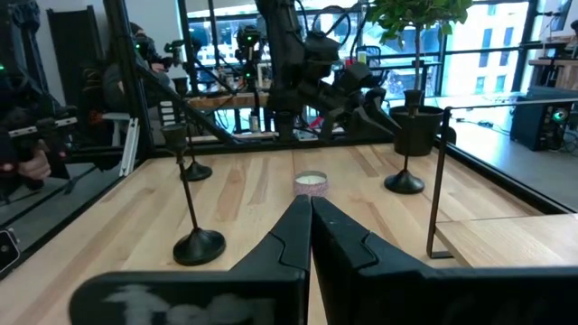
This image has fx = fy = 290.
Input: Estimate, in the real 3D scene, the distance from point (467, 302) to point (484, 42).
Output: 4.80 metres
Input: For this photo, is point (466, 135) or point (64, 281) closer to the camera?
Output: Point (64, 281)
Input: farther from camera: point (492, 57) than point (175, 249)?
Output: Yes
